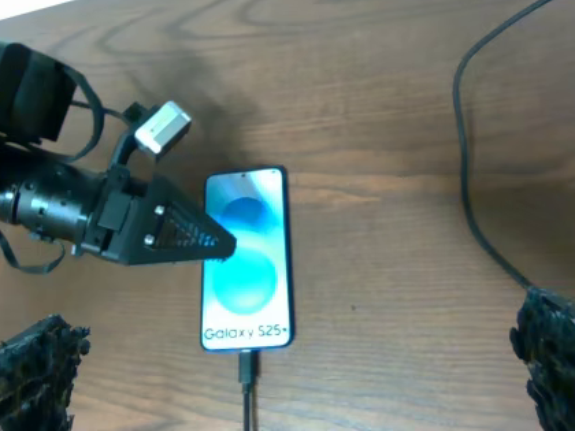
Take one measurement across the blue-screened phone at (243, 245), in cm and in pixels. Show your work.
Real size ≈ 15.6 cm
Edge pixels: (240, 171), (248, 347)
Apparent size = √((248 − 240)² + (347 − 171)²) = 176 px
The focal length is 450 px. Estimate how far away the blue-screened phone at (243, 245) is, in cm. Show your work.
Distance from the camera = focal length × real size / apparent size = 450 × 15.6 / 176 = 39.9 cm
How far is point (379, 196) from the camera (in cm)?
37.8
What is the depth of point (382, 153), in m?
0.392
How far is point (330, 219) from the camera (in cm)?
38.4
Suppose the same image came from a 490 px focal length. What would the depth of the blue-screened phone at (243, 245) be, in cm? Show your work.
Distance from the camera = focal length × real size / apparent size = 490 × 15.6 / 176 = 43.4 cm
